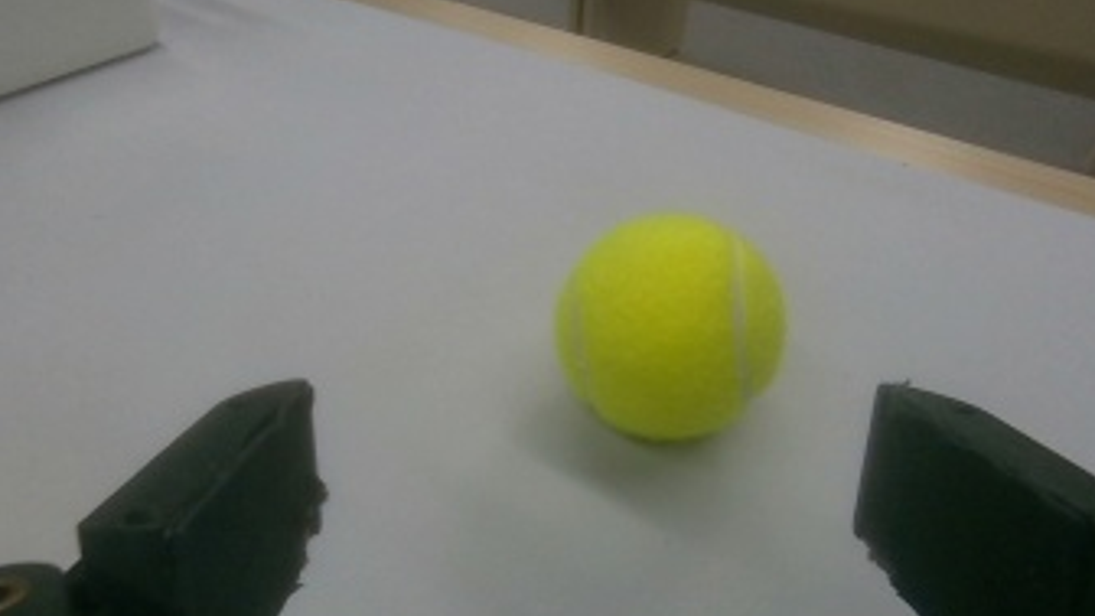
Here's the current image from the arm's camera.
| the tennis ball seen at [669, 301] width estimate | 60 millimetres |
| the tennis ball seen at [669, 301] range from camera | 188 millimetres |
